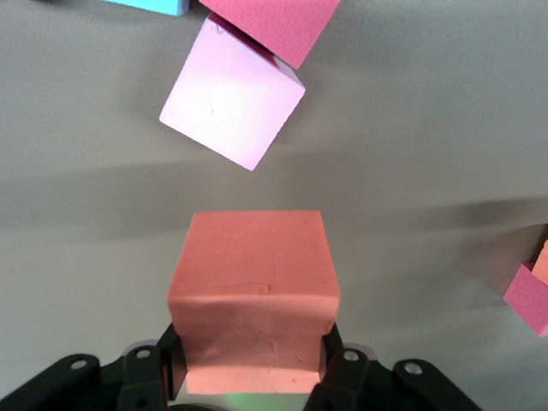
Any idea how wide the orange block located at (253, 295) is, in inches? Tell me briefly.
Somewhere near 2.4 inches.
How much distance separates the camera from the orange block located at (253, 295), in inches? Tell me briefly.
Looks like 4.7 inches.
Need depth of the pale pink block located at (235, 94) from the camera. (in inches) Tell me briefly.
Close to 7.2 inches.
